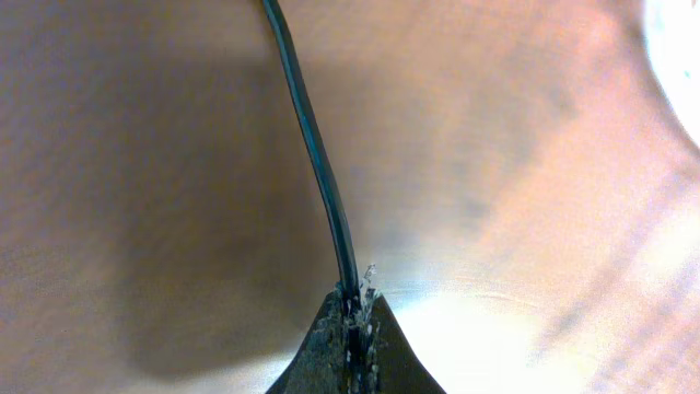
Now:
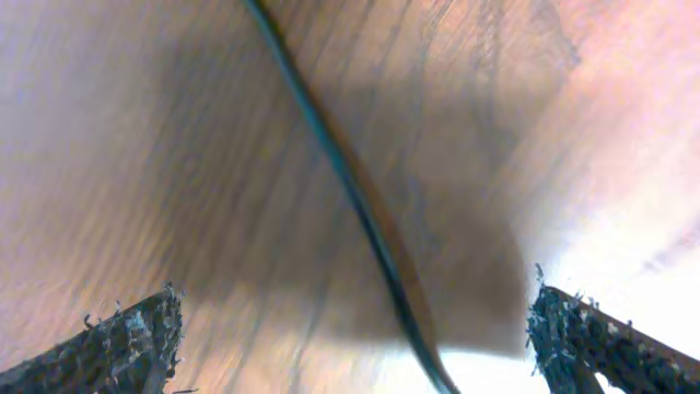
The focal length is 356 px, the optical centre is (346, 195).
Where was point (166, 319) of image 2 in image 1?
on the gripper
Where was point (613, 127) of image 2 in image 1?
[540, 213]
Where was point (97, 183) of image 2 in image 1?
[29, 189]
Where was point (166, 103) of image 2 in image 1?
[151, 115]
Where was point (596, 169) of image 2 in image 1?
[528, 243]
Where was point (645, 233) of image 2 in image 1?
[553, 295]
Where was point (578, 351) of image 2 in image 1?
on the gripper
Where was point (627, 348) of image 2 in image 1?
on the gripper
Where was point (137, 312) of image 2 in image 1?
on the gripper
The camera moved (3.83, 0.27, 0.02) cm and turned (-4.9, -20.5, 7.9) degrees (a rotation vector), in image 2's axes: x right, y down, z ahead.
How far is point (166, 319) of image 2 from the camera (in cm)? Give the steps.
Same point in image 1: it moves with the camera, so can't triangulate
Estimated depth ≈ 9.3 cm
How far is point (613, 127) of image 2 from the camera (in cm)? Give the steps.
Same point in image 1: (540, 213)
Lens distortion: small
Corrected for the turn = (540, 213) rotated by (4.9, 20.5, -7.9) degrees = (756, 136)
Disparity in x = 756 − 613 = 143 px
Pixels from centre = 756 − 346 = 410 px
Depth = (focal length × move right − pixels from centre × move ahead) ÷ disparity = (356 × 3.83 − 410 × 0.02) ÷ 143 = (1363.48 − 8.2) ÷ 143 = 1355.28 ÷ 143 = 9.5 cm
